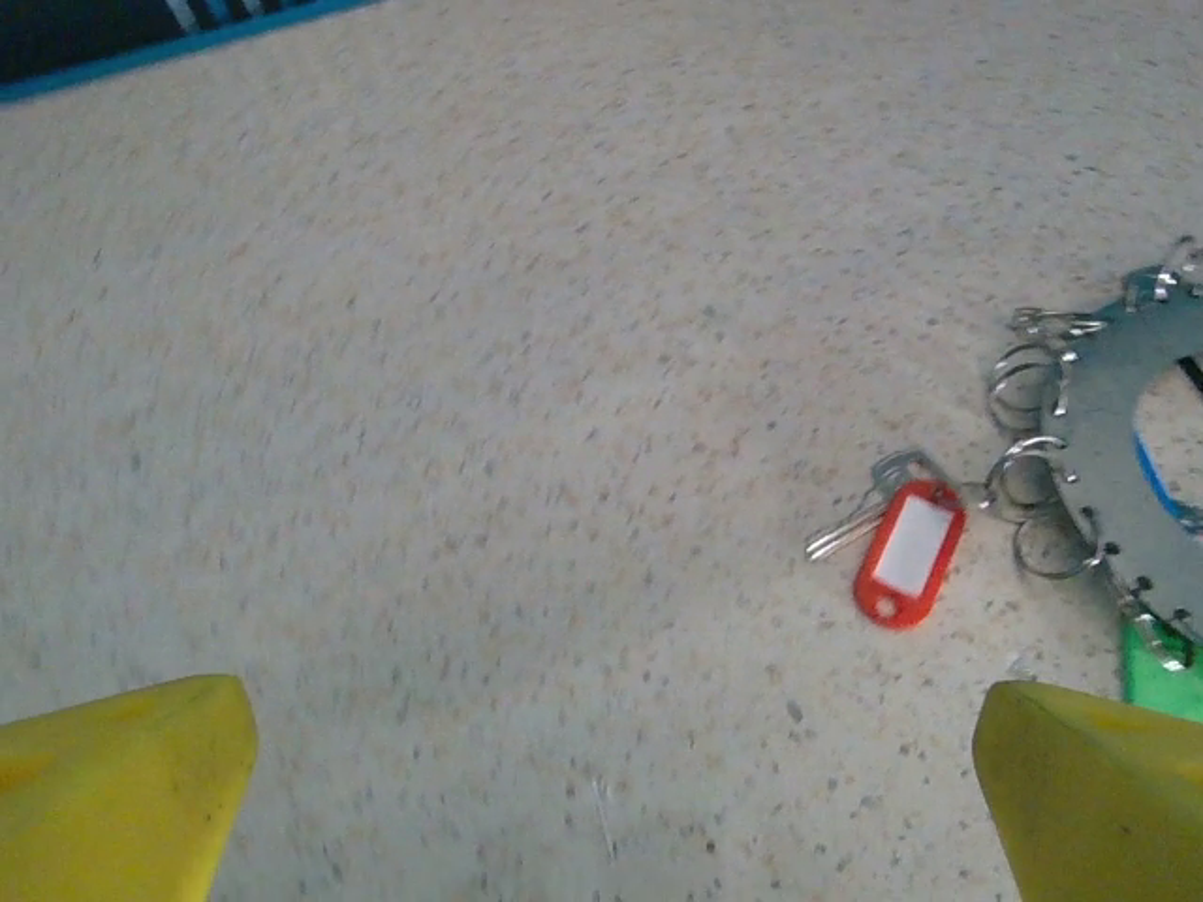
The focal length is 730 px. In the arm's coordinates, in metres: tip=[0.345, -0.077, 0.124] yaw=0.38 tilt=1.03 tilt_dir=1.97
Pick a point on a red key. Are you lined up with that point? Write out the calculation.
Red key: pixel (908, 549)
Going straight down, the gripper lands at: (632, 812)
Gap right in the image ≈ 0.084 m
Gap up in the image ≈ 0.071 m
Image right, in the arm's axes = (cos(yaw), sin(yaw)) = (cos(0.38), sin(0.38)) = (0.929, 0.371)
Image up, in the arm's axes = (-sin(yaw), cos(yaw)) = (-0.371, 0.929)
Move = gap right * image right + gap up * image up = 0.084 * (0.929, 0.371) + 0.071 * (-0.371, 0.929) = (0.052, 0.097) m
New position = tip + move = (0.345, -0.077) + (0.052, 0.097) = (0.397, 0.020) m
Distance to move = sqrt(0.052^2 + 0.097^2) = 0.110 m
Lined up (within 0.02 m)? 0.110 >= 0.02, so no
